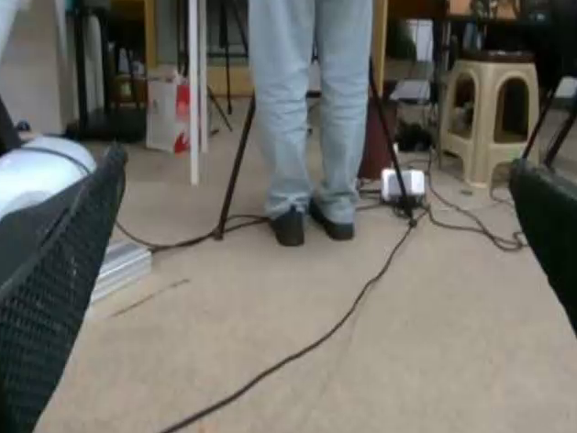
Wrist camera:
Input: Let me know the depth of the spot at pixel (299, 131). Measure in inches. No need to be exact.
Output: Approx. 50in
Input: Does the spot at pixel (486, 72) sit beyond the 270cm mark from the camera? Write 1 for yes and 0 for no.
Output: 0
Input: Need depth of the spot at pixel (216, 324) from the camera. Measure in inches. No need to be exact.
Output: Approx. 39in
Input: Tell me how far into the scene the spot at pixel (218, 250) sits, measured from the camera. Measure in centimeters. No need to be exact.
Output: Approx. 132cm
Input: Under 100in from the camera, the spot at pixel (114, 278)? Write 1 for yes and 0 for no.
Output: 1
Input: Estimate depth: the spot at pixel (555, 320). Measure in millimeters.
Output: Approx. 1030mm
